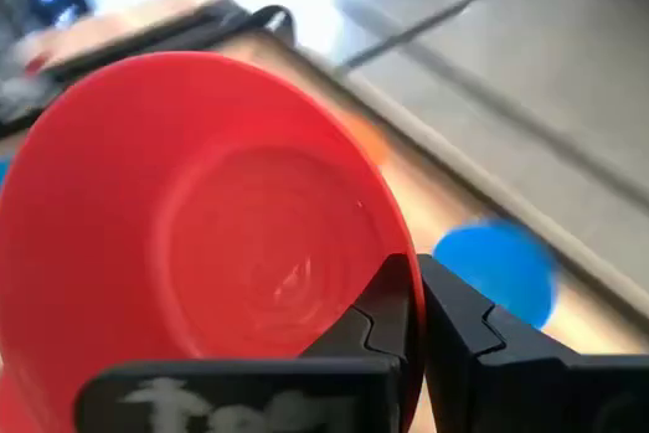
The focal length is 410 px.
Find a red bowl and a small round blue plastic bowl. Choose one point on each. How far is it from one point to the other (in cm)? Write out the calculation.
Red bowl: pixel (199, 222), depth ~ 14.6 cm
Small round blue plastic bowl: pixel (488, 251), depth ~ 41.3 cm
Gap across the image ~ 17.9 cm
Depth gap = 41.3 - 14.6 = 26.7 cm
Straight-line distance = sqrt(gap across the image**2 + depth gap**2) = sqrt(17.9**2 + 26.7**2) = 32.1 cm
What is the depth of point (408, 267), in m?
0.094
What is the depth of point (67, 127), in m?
0.114
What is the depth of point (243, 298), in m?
0.147
